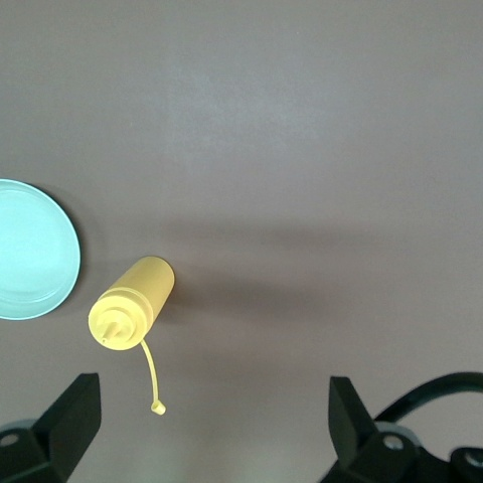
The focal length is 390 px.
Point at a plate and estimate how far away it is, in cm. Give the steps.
Position in the image: (7, 249)
Edges: (7, 179), (7, 318)
Size in the image = 318 − 179 = 139 px
True size ≈ 19.9 cm
Depth = focal length × true size / size in the image = 390 × 19.9 / 139 = 55.8 cm
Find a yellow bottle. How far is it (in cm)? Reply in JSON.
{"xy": [124, 314], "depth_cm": 39.2}
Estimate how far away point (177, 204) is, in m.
0.540
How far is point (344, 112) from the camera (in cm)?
51.3
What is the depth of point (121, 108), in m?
0.514
